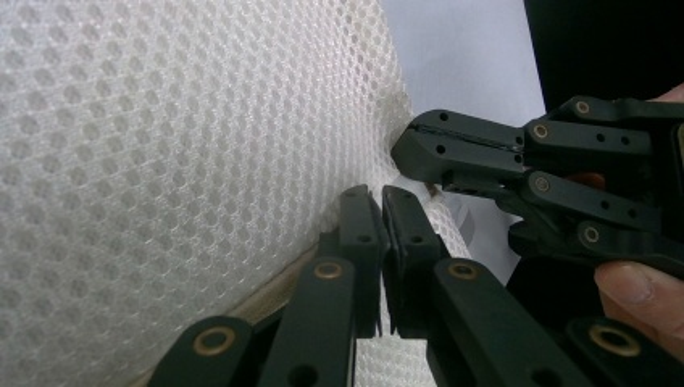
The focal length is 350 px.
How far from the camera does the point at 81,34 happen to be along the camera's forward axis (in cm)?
6.7

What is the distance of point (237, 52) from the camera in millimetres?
92

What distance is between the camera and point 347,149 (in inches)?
4.53

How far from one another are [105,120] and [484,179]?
0.353 ft

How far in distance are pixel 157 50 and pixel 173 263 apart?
48 mm

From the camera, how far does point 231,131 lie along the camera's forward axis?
8.9 cm

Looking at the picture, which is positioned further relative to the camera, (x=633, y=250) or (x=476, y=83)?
(x=476, y=83)

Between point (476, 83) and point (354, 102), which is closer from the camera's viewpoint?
point (354, 102)

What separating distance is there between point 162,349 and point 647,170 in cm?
15.9

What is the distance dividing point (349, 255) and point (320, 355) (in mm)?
29

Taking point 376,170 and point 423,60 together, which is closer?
point 376,170

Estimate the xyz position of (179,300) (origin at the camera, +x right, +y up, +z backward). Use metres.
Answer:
(-0.037, -0.024, -0.079)

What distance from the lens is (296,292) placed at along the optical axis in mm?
63

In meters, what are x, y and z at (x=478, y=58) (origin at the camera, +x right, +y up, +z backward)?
(0.082, 0.082, -0.210)

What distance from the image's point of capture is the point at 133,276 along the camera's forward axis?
0.237 feet

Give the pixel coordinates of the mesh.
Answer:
[362, 131]

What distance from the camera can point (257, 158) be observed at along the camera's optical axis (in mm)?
94

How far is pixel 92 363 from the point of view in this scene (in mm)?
67
